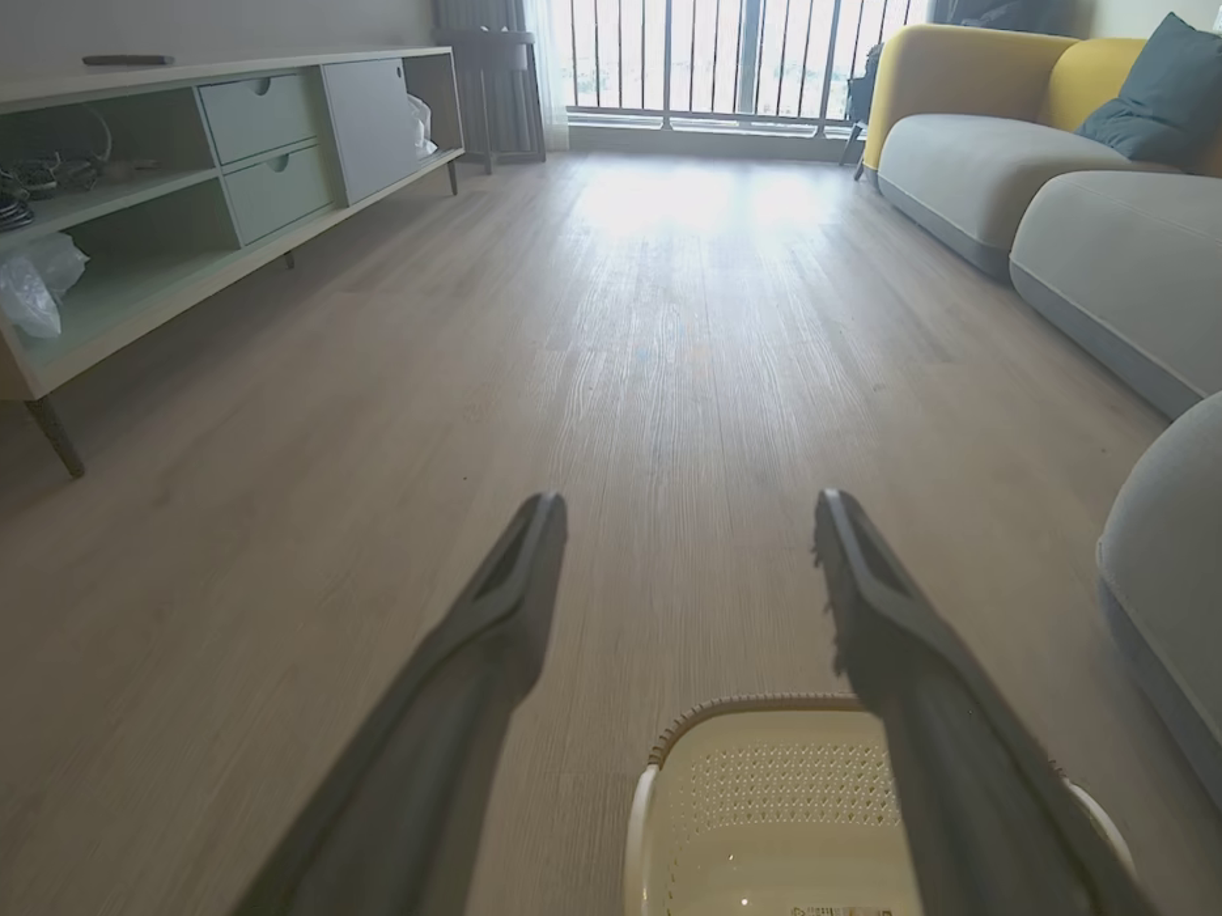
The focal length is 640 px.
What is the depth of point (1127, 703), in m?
0.662
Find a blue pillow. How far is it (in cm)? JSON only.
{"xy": [1158, 123], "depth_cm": 158.0}
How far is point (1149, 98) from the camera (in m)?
1.639
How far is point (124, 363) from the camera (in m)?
1.180
